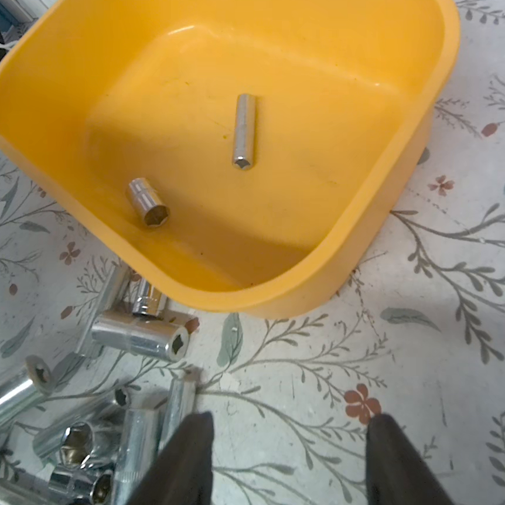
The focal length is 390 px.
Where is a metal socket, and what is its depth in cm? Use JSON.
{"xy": [144, 198], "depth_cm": 22.7}
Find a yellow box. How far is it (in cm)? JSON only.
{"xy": [199, 17], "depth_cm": 29.2}
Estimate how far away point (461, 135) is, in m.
0.204
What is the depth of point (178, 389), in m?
0.184
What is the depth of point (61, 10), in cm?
25.2
